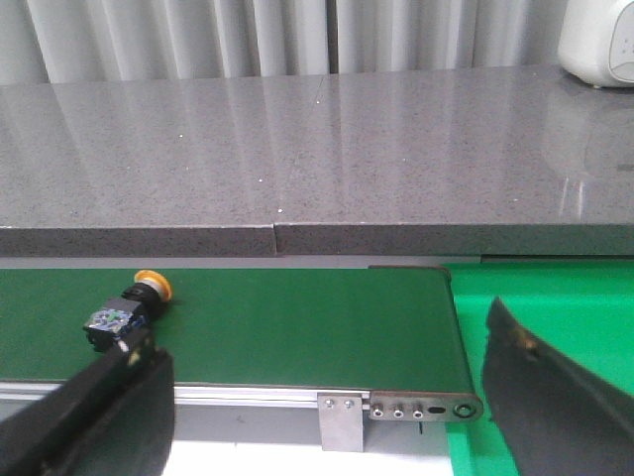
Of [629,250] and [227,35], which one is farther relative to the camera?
[227,35]

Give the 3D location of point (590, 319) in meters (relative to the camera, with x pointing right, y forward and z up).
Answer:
(0.285, 0.506, -0.096)

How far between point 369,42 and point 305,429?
2.899 feet

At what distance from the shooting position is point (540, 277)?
20.98 inches

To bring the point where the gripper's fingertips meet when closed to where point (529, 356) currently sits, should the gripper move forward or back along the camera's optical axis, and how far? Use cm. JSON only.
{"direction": "back", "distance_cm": 2.3}

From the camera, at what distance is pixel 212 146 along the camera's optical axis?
74.1 cm

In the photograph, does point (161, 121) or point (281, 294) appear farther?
point (161, 121)

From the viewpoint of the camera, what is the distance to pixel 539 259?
532 millimetres

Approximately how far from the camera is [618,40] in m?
0.772

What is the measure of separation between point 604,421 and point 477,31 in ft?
3.722

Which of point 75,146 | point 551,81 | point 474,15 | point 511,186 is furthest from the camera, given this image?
point 474,15

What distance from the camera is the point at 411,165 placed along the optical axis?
2.095 feet

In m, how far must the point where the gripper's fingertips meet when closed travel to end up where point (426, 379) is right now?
0.280

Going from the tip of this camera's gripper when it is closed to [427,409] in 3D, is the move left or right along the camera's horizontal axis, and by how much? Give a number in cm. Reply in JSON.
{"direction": "right", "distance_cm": 8.1}

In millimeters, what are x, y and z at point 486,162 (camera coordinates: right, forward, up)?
(222, 630, 83)

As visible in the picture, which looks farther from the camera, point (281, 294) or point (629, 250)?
point (629, 250)

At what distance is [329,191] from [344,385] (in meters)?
0.269

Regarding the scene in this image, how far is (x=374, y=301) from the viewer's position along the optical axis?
44.9 centimetres

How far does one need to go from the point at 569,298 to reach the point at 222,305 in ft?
1.206

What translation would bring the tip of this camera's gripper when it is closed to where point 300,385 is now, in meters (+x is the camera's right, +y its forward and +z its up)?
(-0.013, 0.258, -0.089)

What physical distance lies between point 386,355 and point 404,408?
45 millimetres

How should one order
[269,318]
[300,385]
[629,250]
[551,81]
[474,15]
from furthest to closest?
[474,15] > [551,81] > [629,250] > [269,318] > [300,385]

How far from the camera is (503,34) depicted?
1.057 metres

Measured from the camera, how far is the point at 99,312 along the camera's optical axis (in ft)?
1.383

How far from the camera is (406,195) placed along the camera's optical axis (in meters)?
0.566

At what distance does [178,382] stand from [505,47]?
994mm

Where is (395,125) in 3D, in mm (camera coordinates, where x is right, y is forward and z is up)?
(130, 773, 160)
